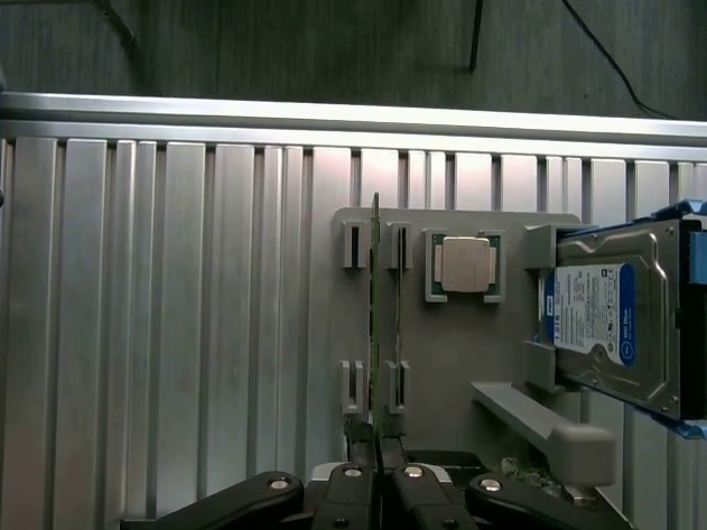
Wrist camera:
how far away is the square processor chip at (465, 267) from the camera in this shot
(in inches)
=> around 13.7 inches
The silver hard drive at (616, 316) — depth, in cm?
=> around 26.2 centimetres
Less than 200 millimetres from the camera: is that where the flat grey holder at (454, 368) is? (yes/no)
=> no
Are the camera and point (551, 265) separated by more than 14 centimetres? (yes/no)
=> yes
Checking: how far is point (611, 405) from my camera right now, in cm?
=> around 37.5 centimetres
